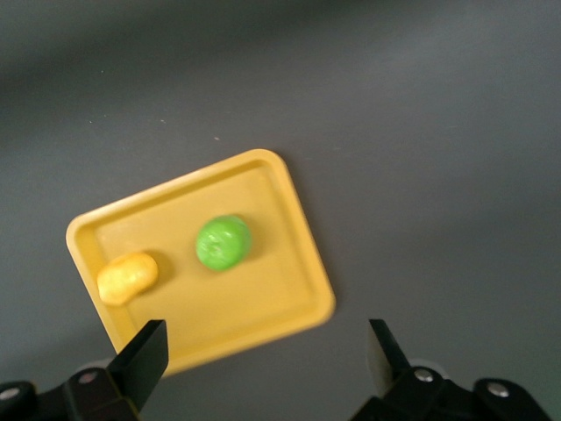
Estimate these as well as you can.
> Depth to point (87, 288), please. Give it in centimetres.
Roughly 47.7 cm.
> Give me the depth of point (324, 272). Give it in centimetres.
Roughly 49.9 cm.
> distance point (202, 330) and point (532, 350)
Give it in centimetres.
Roughly 50.3 cm.
